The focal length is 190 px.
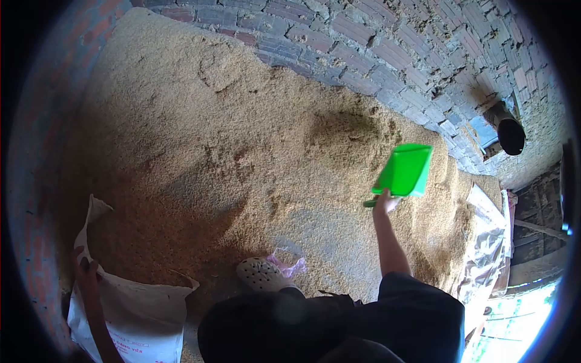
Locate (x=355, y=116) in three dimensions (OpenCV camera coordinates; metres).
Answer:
(0.310, -0.336, 0.825)

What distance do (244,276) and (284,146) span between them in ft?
1.764

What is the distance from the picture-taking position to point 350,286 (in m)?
0.703

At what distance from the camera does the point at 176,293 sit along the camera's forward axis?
1.223ft

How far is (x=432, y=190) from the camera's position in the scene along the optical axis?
926 mm

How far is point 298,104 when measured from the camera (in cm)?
75.8

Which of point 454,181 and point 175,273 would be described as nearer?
point 175,273

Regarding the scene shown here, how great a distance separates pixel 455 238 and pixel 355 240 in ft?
3.521

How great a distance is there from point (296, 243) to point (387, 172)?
0.509 metres

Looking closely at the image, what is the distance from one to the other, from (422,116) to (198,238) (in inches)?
47.08

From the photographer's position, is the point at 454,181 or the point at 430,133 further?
the point at 454,181

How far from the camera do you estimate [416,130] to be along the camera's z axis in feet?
2.701

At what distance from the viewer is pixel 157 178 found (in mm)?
581

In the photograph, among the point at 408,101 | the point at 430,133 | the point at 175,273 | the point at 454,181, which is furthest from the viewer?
the point at 454,181

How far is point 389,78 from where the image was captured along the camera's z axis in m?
0.623

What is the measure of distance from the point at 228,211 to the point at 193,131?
0.358 metres

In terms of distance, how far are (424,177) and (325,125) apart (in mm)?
503

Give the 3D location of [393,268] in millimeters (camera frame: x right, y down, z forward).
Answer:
(279, 227, 413)

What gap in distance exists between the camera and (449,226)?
1028 millimetres

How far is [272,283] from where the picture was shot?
55.1 cm

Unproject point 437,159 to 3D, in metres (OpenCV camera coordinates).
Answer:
(0.853, -0.155, 0.833)

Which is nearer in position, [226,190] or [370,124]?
[226,190]

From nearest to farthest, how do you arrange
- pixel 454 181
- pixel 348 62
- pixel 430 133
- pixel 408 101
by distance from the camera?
pixel 348 62
pixel 408 101
pixel 430 133
pixel 454 181
